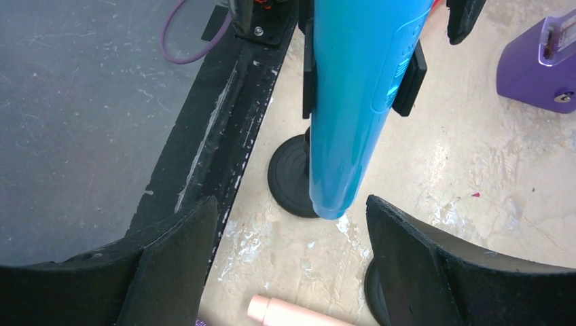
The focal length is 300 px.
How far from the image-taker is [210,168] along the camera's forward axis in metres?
0.386

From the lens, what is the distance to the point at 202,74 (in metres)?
0.421

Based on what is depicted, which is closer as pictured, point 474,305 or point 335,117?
point 474,305

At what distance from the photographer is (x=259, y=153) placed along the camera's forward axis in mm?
396

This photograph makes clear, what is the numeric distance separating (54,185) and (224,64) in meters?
0.277

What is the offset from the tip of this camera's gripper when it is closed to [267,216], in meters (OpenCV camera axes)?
(-0.030, 0.037, 0.224)

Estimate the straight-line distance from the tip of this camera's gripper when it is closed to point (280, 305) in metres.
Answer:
0.214

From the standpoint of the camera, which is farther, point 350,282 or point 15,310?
point 350,282

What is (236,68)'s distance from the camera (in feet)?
1.398

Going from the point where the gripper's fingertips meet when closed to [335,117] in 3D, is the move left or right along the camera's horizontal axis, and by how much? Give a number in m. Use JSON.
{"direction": "right", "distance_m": 0.018}

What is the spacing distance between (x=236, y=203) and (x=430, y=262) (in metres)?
0.321

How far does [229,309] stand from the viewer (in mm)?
342

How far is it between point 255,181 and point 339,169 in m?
0.251

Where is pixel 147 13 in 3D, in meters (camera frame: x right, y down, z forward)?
(-0.227, -0.238, 0.451)

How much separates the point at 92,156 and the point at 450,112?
489 mm

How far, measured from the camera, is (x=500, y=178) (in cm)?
38.3

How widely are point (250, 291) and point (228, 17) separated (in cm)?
39.0

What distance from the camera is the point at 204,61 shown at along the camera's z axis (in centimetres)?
42.7

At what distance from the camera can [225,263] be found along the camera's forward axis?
357mm

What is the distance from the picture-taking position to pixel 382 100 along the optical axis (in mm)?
106

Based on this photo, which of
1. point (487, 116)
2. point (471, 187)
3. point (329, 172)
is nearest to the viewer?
point (329, 172)

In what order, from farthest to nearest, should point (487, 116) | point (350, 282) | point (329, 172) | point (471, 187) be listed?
1. point (487, 116)
2. point (471, 187)
3. point (350, 282)
4. point (329, 172)

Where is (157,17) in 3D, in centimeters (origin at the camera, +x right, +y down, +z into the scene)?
(-20.8, -22.9, 44.9)

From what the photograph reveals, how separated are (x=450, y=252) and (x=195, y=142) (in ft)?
1.196

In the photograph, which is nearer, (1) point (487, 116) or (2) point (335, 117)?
(2) point (335, 117)

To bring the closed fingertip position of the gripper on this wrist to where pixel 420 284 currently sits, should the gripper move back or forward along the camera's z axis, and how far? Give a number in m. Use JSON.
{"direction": "back", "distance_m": 0.066}

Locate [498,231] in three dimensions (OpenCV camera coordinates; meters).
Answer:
(0.256, 0.081, 0.364)
